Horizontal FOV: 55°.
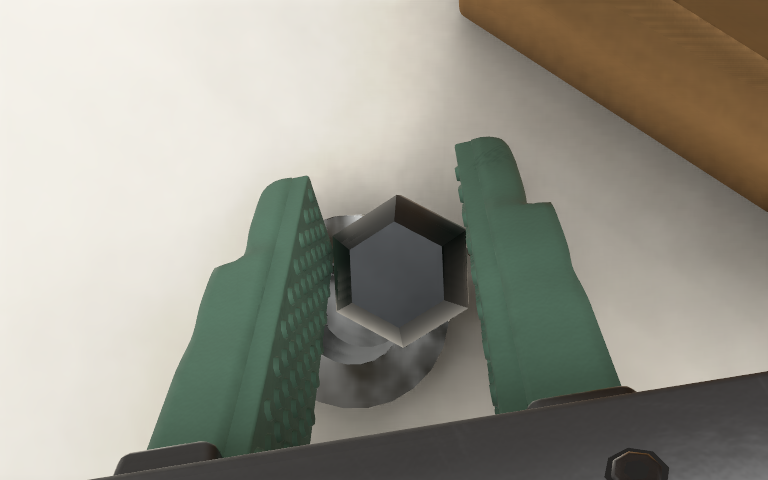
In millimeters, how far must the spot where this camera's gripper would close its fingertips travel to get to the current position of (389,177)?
47

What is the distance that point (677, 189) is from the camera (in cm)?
19.0

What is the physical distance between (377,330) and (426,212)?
0.025m

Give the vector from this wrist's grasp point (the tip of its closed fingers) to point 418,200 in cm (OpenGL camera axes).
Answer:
(0.8, 0.2, -4.6)

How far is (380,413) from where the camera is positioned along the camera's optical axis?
7.99 inches

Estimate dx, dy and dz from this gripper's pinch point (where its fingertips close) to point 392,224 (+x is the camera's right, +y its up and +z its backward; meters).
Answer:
(0.000, -0.005, 0.016)

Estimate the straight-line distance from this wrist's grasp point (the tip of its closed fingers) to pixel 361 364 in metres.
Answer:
0.048

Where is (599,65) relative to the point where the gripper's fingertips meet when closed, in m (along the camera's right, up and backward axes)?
(0.045, 0.029, -0.004)

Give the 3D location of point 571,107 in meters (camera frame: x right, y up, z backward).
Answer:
(0.049, 0.035, -0.192)

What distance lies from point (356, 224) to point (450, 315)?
2.5cm

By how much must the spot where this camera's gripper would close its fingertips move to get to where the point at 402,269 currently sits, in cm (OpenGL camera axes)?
(0.2, -1.4, 1.6)

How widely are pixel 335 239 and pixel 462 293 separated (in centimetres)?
2.7

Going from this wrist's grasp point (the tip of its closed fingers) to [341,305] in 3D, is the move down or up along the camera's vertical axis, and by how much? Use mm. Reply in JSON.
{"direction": "down", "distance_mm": 21}

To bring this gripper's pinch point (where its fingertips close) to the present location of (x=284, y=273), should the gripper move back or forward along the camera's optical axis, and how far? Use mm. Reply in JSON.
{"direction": "back", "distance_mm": 33}

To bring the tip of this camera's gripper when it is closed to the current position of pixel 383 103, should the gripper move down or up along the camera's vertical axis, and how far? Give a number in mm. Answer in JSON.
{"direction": "up", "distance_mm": 29}

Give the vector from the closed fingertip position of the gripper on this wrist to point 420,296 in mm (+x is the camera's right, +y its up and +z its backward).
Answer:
(5, -19, 16)

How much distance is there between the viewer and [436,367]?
0.200 metres

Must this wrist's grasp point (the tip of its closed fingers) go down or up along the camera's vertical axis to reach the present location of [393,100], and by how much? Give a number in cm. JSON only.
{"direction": "up", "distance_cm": 2.9}

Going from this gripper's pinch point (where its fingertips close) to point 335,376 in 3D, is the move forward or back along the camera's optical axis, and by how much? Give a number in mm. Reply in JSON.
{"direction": "forward", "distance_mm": 29}

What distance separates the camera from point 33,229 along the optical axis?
0.213m
